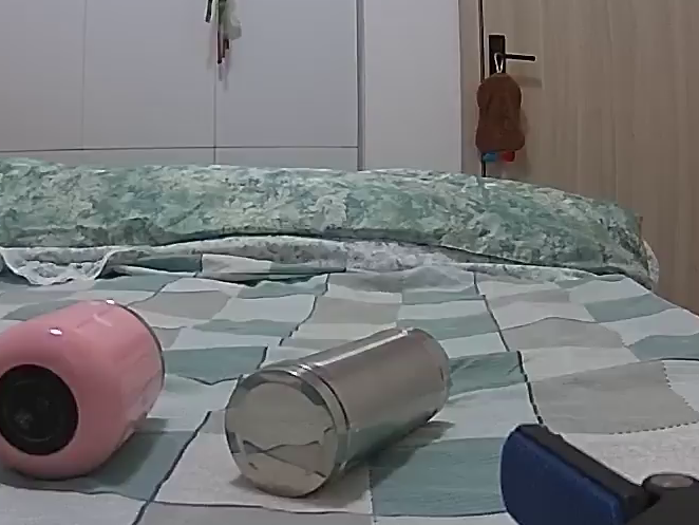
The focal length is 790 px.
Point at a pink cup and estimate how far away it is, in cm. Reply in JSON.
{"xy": [70, 388], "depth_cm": 36.1}
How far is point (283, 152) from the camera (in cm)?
234.1
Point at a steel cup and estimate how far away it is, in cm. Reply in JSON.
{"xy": [337, 412], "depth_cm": 34.8}
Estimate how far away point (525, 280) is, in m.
1.015
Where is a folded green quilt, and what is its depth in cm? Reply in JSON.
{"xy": [163, 211], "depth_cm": 120.4}
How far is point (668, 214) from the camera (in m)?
2.167
